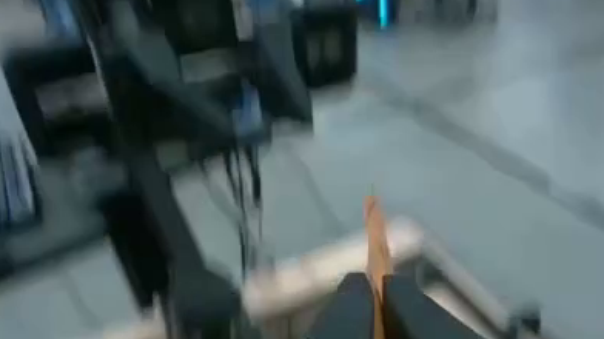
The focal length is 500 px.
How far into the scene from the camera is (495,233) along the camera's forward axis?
7.321 ft

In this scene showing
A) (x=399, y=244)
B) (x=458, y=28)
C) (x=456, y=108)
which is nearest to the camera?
(x=399, y=244)

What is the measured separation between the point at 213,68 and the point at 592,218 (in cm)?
240.6

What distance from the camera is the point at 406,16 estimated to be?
514.3 cm

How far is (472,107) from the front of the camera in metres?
3.408

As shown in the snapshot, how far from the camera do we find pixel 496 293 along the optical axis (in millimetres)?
1904

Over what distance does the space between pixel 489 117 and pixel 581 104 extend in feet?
2.062

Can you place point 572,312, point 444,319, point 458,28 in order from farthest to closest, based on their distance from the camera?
point 458,28 → point 572,312 → point 444,319

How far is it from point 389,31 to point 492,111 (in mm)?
2034

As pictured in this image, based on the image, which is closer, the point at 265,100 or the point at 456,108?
the point at 265,100

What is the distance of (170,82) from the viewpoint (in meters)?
0.249

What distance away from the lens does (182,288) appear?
0.639 meters

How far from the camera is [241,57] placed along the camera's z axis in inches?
11.72

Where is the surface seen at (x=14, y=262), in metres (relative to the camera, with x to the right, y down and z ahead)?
(-0.511, 0.167, 0.898)

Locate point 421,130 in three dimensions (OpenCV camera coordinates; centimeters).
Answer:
(77.6, -25.1, 321.8)

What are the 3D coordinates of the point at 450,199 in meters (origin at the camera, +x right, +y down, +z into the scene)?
(0.763, 0.155, 2.513)

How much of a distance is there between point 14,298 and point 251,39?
7.815 ft

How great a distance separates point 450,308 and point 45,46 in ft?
2.219

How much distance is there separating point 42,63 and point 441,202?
2410mm

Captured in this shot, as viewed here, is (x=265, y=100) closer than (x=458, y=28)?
Yes

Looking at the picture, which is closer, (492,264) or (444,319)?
(444,319)

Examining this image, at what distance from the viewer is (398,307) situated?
86mm

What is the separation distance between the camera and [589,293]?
72.62 inches
